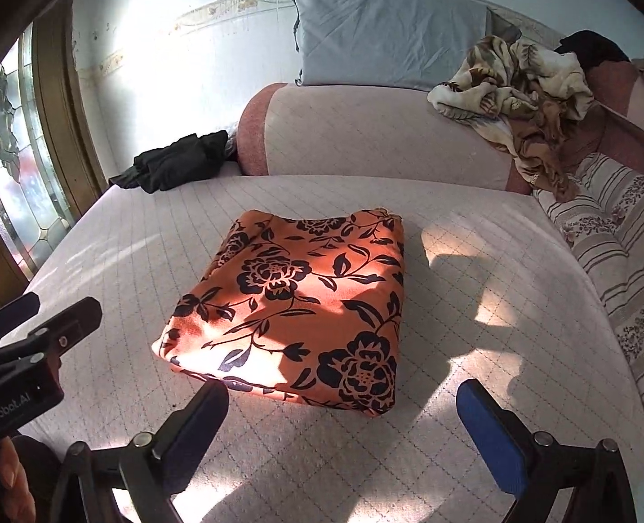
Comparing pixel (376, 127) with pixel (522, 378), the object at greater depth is pixel (376, 127).
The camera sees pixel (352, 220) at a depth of 39.1 centimeters.
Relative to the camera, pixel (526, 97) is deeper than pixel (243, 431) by 26.5 centimeters.
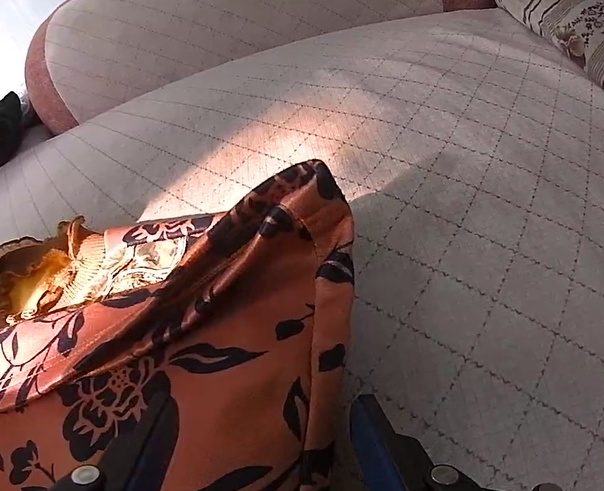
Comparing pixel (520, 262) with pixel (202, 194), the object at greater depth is pixel (202, 194).
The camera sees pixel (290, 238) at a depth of 16.4 centimeters.
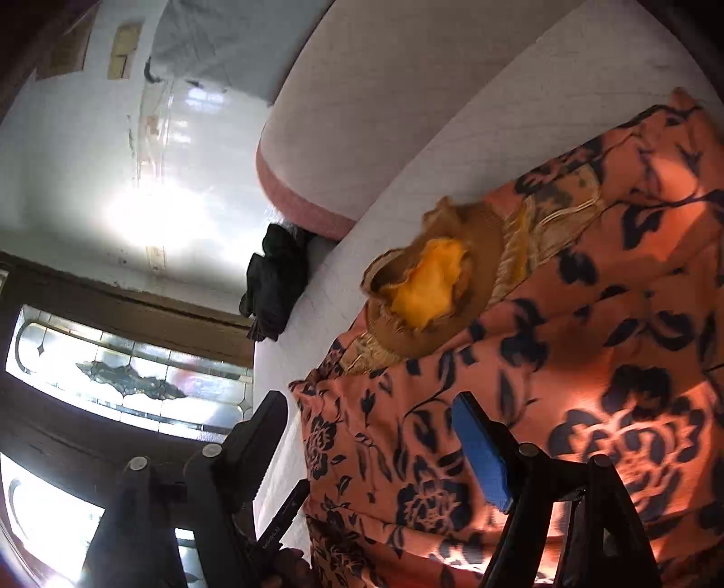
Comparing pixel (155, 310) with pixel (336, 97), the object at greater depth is pixel (155, 310).
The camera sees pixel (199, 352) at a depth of 107.2 centimeters.
